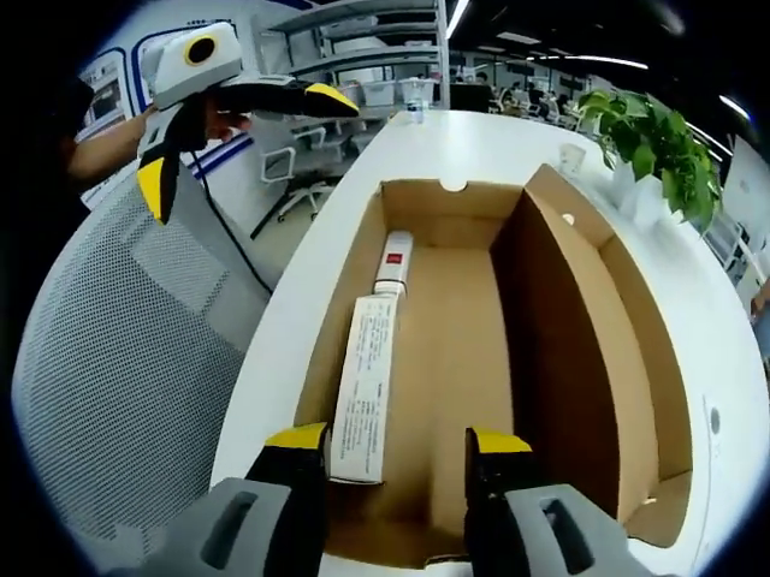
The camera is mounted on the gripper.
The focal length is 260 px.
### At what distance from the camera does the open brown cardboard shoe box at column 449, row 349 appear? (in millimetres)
213 mm.

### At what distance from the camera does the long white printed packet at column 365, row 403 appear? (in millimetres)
128 mm.

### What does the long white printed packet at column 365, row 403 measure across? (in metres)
0.028 m.

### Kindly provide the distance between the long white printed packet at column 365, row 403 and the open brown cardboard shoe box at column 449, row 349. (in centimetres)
10.6 cm.

